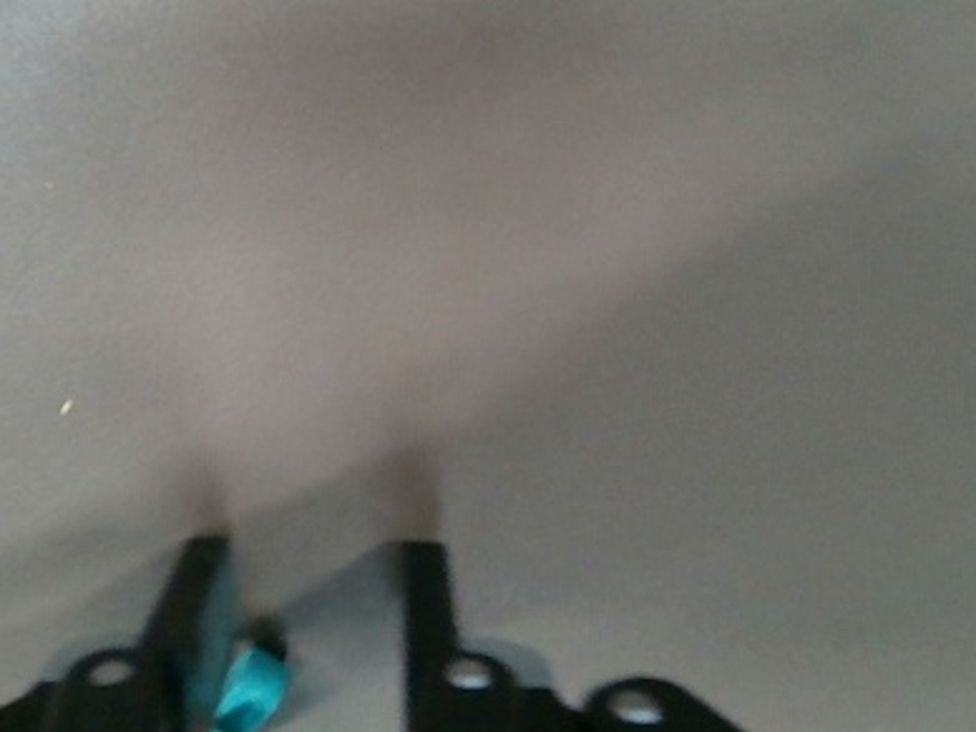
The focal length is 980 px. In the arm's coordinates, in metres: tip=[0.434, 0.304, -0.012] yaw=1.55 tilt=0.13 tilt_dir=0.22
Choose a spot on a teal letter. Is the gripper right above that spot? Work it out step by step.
Teal letter: pixel (237, 725)
Spot straight below the gripper: (322, 602)
Offset right in the picture: about -0.014 m
Offset up in the picture: about -0.014 m
Picture right, in the arm's axes = (cos(yaw), sin(yaw)) = (cos(1.55), sin(1.55)) = (0.021, 1.000)
Picture up, in the arm's axes = (-sin(yaw), cos(yaw)) = (-1.000, 0.021)
Move = offset right * picture right + offset up * picture up = -0.014 * (0.021, 1.000) + (-0.014) * (-1.000, 0.021) = (0.014, -0.014) m
Goal = tip + move = (0.434, 0.304) + (0.014, -0.014) = (0.448, 0.290) m
Length of the move = sqrt(0.014^2 + (-0.014)^2) = 0.01980 m
Lined up (within 0.02 m)? 0.01980 < 0.02, so yes
